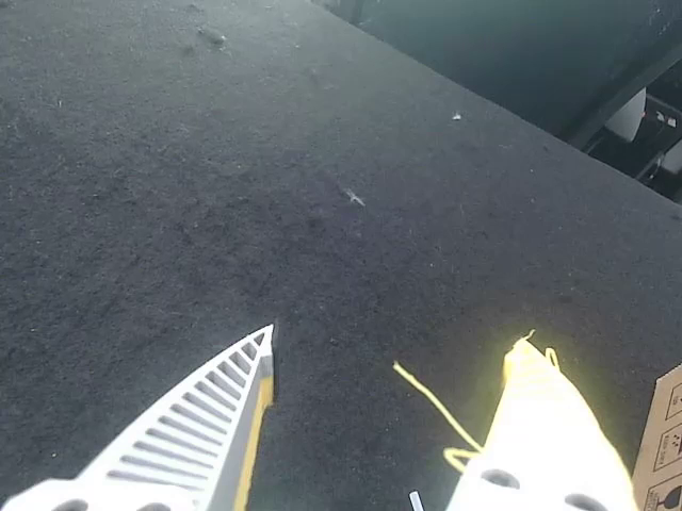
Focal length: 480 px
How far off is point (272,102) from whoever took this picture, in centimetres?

It's roughly 33.1 centimetres from the lens.

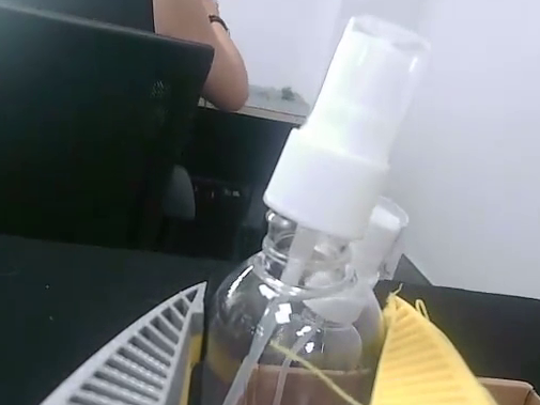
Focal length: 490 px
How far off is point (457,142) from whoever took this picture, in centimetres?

It's roughly 124.7 centimetres from the lens.

